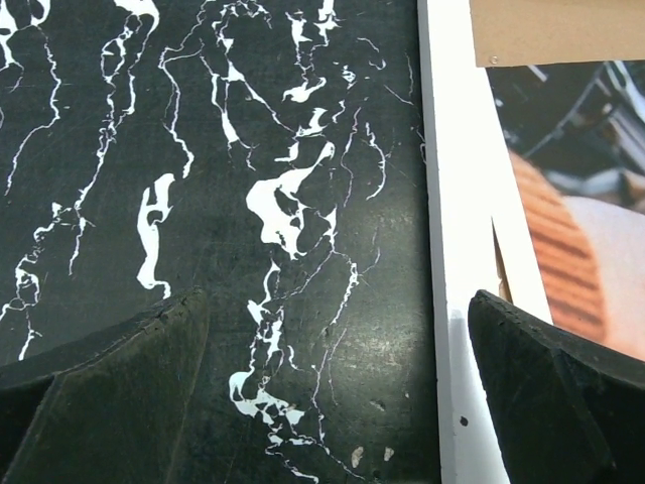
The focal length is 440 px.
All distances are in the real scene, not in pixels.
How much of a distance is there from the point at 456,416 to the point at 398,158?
114mm

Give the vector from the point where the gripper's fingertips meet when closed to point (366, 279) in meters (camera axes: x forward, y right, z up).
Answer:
(0.033, 0.013, 0.003)

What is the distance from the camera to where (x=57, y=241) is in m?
0.187

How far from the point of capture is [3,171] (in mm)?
198

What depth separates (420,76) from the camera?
0.218m

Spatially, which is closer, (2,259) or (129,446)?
(129,446)

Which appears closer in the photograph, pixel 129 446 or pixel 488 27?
pixel 129 446

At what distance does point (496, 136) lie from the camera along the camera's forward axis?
0.198m

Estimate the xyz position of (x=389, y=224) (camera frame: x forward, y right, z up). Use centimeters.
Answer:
(19.0, 3.0, 0.8)

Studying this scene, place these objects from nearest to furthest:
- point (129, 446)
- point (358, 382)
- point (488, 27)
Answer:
point (129, 446)
point (358, 382)
point (488, 27)

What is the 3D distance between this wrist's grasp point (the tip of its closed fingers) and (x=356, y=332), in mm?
32

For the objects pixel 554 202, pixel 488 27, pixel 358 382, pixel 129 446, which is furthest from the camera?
pixel 488 27

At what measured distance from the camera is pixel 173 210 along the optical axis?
192 millimetres

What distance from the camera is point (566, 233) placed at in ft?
0.606

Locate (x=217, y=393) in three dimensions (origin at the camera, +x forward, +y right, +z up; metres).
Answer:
(0.167, -0.040, -0.058)

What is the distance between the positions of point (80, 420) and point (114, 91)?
178 millimetres

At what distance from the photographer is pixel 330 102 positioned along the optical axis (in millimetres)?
212

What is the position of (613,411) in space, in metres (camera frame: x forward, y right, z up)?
(0.069, 0.048, -0.028)

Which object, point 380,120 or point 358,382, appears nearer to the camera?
point 358,382

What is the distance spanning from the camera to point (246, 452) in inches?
6.30

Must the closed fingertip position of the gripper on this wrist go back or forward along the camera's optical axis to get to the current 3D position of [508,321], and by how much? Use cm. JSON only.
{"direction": "back", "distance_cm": 3.6}

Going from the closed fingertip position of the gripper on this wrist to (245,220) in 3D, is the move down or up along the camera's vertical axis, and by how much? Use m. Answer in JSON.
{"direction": "up", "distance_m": 0.029}

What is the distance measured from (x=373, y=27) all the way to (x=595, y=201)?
0.460 ft

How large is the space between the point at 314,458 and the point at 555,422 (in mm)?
98

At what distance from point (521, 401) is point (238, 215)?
5.21 inches

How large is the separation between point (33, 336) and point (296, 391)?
0.105m

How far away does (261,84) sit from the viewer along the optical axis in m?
0.215
